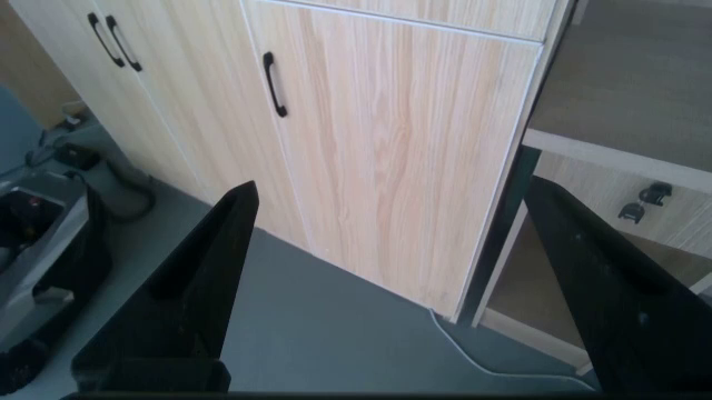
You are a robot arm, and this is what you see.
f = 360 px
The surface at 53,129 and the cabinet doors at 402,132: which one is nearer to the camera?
the cabinet doors at 402,132
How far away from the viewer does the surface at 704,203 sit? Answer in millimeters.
429 millimeters
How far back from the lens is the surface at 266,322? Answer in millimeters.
1052 millimeters
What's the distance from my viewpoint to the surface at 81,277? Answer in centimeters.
111.4 centimeters
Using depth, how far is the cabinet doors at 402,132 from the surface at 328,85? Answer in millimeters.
138 millimeters
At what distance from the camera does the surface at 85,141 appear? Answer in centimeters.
166.9 centimeters
